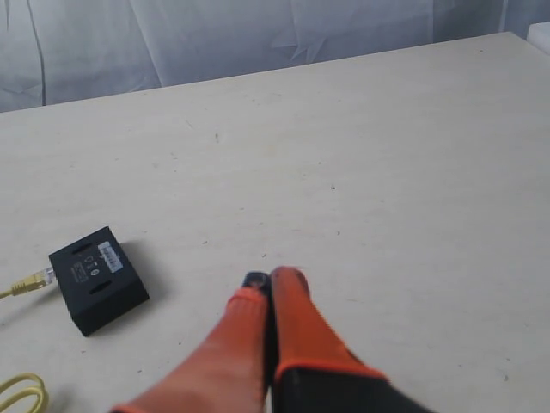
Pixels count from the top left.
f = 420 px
How far left or right should I steer the arm to line up with the black network box seen at (97, 279)? Answer in centimeters. Roughly is fine. Reply in plain English.
=> For the black network box seen at (97, 279): 13 cm to the left.
how far is the plug seen at (33, 280) off the gripper centerline, left or right? Answer in centimeters. Roughly is fine. Reply in plain English.
=> I'd say 19 cm to the left.
how much further forward from the fingertips to the black network box seen at (97, 279)
Answer in centimeters. Roughly is fine. Reply in plain English.
=> About 18 cm along the axis.
